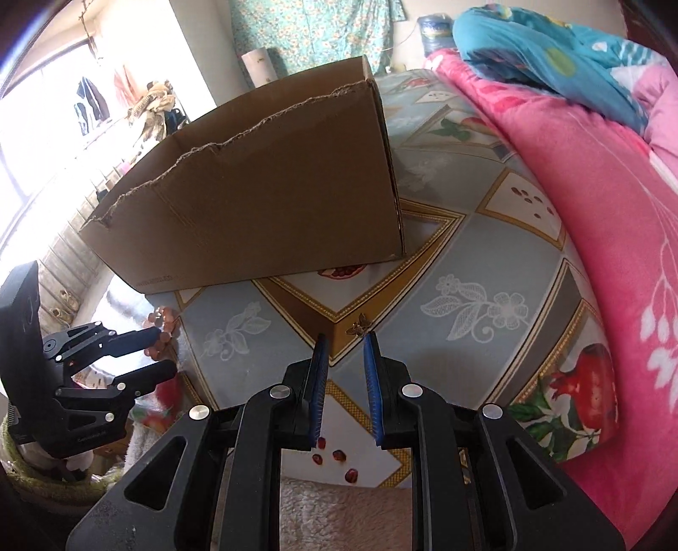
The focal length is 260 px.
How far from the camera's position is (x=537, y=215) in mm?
152

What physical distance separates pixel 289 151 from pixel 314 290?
0.345 feet

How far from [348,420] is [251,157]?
0.508 ft

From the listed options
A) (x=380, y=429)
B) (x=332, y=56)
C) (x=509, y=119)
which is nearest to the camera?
(x=380, y=429)

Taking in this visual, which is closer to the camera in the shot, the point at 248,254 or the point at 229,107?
the point at 248,254

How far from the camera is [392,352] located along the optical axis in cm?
15.0

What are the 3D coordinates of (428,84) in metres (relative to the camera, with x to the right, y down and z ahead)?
(0.166, -0.403, 0.406)

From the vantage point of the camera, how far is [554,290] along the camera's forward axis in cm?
11.9

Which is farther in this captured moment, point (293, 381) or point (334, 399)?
point (334, 399)

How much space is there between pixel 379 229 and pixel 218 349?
0.500 feet

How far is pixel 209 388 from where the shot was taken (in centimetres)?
16.7

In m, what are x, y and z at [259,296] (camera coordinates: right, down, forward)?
(-0.073, 0.012, 0.207)

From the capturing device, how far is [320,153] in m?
0.122

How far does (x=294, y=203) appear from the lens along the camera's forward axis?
0.150 m

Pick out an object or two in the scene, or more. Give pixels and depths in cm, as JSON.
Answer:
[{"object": "cardboard box", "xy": [263, 199], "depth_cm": 14.7}]

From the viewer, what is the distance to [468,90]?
0.378m

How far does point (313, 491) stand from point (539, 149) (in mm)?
363

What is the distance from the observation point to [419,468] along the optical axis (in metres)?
0.052
